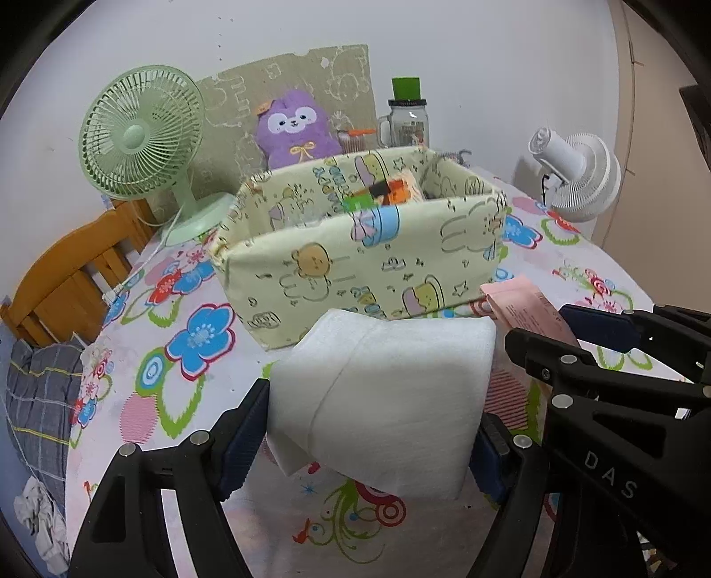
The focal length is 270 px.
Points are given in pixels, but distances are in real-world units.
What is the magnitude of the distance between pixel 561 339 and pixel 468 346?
0.076 m

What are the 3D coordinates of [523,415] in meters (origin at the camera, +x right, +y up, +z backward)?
(0.108, -0.069, -0.146)

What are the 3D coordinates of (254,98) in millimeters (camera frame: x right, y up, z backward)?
(-212, 432, -400)

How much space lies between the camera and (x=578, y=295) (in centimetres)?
20.6

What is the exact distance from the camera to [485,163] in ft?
2.073

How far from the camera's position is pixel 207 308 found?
0.855ft

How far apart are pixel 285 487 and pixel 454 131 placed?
75.5 centimetres

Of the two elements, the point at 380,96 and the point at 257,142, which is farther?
the point at 380,96

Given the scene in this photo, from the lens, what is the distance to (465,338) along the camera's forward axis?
9.8 cm

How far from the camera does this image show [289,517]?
12.4 centimetres

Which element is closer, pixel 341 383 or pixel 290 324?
pixel 341 383

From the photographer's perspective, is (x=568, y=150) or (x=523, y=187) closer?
(x=568, y=150)

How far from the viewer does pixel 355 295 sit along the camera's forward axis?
179 mm

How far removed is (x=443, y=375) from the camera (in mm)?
89

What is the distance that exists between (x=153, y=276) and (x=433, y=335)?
42.2 cm

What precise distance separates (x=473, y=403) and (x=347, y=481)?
0.332 ft

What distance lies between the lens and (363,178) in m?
0.262

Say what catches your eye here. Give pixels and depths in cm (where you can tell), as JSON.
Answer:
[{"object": "white folded foam sheet", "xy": [382, 395], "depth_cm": 8.9}, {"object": "pale green cartoon-print fabric box", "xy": [356, 271], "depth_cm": 16.3}, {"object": "glass jar", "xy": [406, 120]}, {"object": "green desk fan", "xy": [143, 142]}, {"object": "white fan", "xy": [577, 172]}, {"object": "wooden chair", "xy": [66, 275]}]
